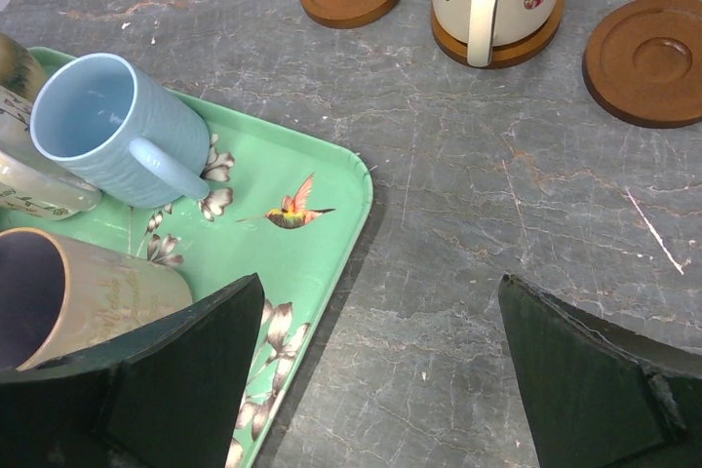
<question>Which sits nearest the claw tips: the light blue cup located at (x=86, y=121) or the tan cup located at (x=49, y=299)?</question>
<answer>tan cup</answer>
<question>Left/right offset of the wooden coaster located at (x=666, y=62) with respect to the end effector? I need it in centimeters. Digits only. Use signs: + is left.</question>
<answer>-21.4</answer>
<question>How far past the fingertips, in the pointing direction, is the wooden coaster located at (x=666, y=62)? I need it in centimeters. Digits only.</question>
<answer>21.8</answer>
